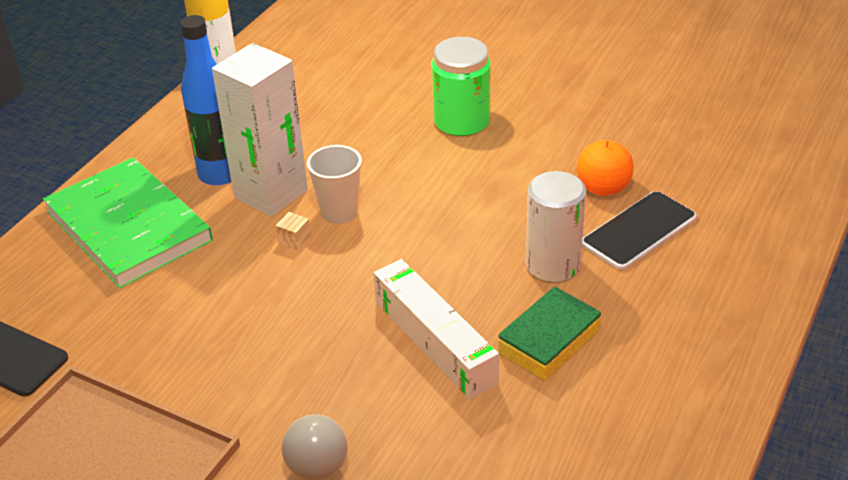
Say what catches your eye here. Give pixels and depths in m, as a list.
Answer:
- can [555, 226]: 1.364 m
- block [293, 231]: 1.466 m

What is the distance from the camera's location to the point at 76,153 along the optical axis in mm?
3142

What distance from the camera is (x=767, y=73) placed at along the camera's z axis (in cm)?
174.7

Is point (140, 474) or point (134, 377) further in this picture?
point (134, 377)

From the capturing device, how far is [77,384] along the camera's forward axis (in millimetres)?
1322

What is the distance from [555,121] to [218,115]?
1.542ft

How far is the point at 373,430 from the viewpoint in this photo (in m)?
1.263

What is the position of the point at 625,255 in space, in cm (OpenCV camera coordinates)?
(24.3, 1.9, 144.6)

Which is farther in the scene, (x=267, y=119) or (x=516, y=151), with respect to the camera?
(x=516, y=151)

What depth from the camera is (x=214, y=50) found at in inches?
67.57

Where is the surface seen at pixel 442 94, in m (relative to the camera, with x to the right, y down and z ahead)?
(0.025, -0.196, 1.613)

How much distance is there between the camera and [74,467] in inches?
48.60

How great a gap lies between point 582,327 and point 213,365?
16.29 inches

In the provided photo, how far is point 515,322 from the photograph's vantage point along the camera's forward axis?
4.379ft

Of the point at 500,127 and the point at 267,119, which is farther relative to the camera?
the point at 500,127

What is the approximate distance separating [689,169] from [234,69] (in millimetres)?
607

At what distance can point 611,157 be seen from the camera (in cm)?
150.3

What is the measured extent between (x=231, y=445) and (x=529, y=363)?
1.086ft
